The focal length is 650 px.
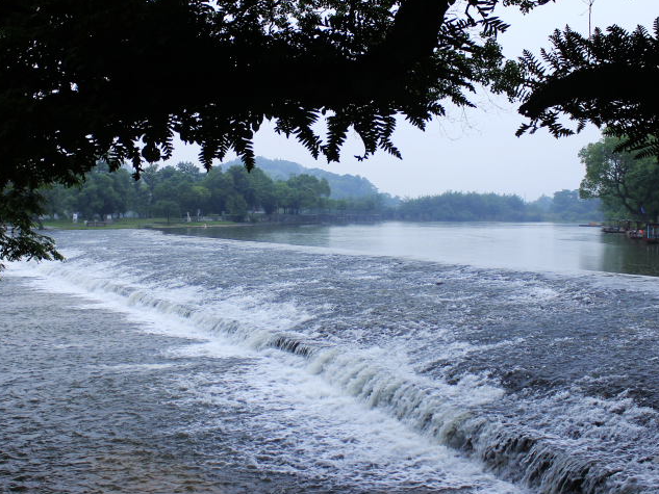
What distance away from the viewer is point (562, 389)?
890 centimetres

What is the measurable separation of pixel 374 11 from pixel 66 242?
4753 centimetres

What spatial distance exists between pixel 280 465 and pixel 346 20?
5431 millimetres

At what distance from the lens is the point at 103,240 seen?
4907 cm

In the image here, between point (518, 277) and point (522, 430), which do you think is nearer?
point (522, 430)

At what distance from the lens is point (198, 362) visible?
12116mm

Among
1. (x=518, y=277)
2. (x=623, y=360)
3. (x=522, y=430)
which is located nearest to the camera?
(x=522, y=430)

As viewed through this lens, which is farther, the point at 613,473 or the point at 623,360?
the point at 623,360

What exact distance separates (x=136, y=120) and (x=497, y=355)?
8980 mm

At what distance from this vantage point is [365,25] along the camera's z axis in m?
3.31

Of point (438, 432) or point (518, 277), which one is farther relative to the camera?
point (518, 277)

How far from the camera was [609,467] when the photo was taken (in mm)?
6560

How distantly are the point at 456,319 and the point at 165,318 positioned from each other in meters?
7.71

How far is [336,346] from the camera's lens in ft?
39.9

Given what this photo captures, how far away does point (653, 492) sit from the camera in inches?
236

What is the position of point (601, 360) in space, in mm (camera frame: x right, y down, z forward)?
(4174, 1744, 10246)

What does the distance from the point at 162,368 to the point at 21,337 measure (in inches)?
178

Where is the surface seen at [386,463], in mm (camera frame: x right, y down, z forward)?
(642, 2448, 7451)

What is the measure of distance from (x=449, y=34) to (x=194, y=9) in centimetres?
127

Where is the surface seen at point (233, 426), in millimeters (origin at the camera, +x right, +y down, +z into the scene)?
(-1257, 2352, 8515)

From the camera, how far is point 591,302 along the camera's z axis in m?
15.7

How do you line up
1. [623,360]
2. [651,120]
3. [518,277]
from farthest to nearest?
[518,277]
[623,360]
[651,120]

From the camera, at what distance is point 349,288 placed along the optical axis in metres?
19.0
